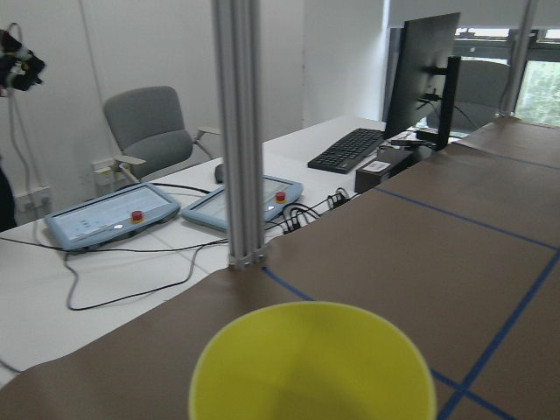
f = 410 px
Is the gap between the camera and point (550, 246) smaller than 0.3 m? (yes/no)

No

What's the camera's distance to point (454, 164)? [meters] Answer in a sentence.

The depth of point (454, 164) is 1.078 m.

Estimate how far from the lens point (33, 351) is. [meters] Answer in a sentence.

The estimated depth of point (33, 351) from the camera is 0.614 m.

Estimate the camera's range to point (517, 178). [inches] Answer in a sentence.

Relative to the camera, point (517, 178) sits at a depth of 38.9 in.

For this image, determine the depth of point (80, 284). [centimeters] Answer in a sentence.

Measured from the camera, point (80, 284) is 75.8 cm away.

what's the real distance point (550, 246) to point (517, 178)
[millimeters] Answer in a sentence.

Point (517, 178) lies at a distance from point (550, 246) of about 306 mm.

